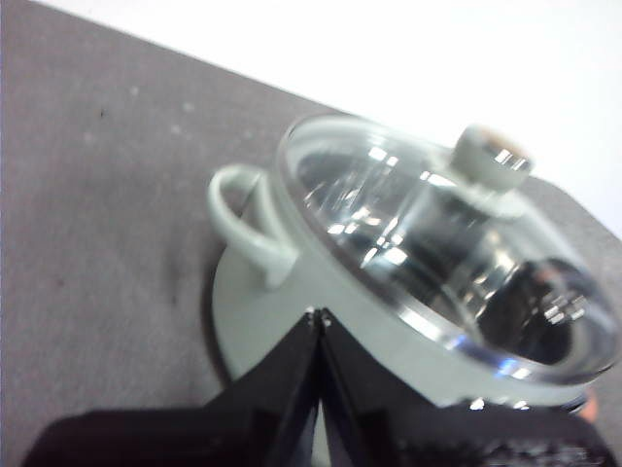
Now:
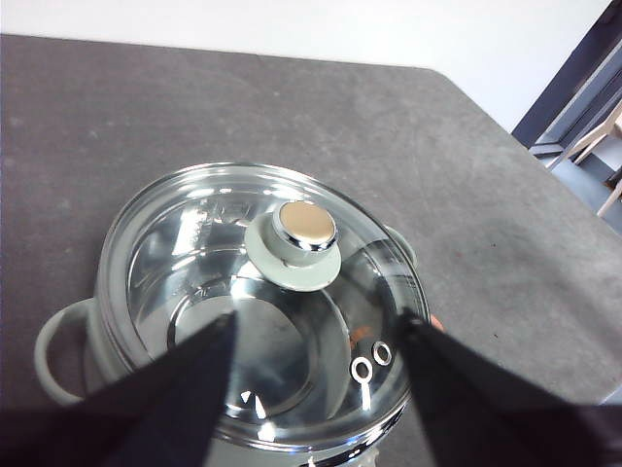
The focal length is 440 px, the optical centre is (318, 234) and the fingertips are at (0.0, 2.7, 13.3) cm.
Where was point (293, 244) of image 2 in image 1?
[488, 155]
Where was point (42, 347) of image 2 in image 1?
[216, 187]
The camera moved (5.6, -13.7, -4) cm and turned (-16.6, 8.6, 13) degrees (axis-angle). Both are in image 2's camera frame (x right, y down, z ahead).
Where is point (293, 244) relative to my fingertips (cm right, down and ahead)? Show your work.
Same point in image 1: (488, 155)
Lens distortion: small
Without the rotation = (488, 155) rotated by (16.6, -8.6, -13) degrees = (392, -13)
Shift in y = -13 - 244 = -257 px
Pixels from centre = -13 - 234 = -247 px
Depth = (focal length · move down - pixels from centre · move ahead) / shift = (440 · (-13.7) - (-247) · (-4)) / (-257) = (-6028 - 988) / (-257) = -7016 / (-257) = 27.3 cm
Right of the camera = (x - centre x) · depth / focal length = (293 - 318) · 27.3 / 440 = -1.6 cm
Down from the camera = (y - centre y) · depth / focal length = (244 - 234) · 27.3 / 440 = 0.6 cm
From the fingertips = (right, down, depth) - fingertips = (-1.6, 0.6, 27.3) - (0.0, 2.7, 13.3) = (-1.6, -2.1, 14.0) cm
If I closed now, would that point be between the fingertips? no
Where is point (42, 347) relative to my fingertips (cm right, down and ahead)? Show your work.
Same point in image 1: (216, 187)
Lens distortion: small
Without the rotation = (216, 187) rotated by (16.6, -8.6, -13) degrees = (109, 81)
Shift in y = 81 - 347 = -266 px
Pixels from centre = 81 - 234 = -153 px
Depth = (focal length · move down - pixels from centre · move ahead) / shift = (440 · (-13.7) - (-153) · (-4)) / (-266) = (-6028 - 612) / (-266) = -6640 / (-266) = 25.0 cm
Right of the camera = (x - centre x) · depth / focal length = (42 - 318) · 25.0 / 440 = -15.7 cm
Down from the camera = (y - centre y) · depth / focal length = (347 - 234) · 25.0 / 440 = 6.4 cm
From the fingertips = (right, down, depth) - fingertips = (-15.7, 6.4, 25.0) - (0.0, 2.7, 13.3) = (-15.7, 3.7, 11.7) cm
If I closed now, would that point be between the fingertips? no
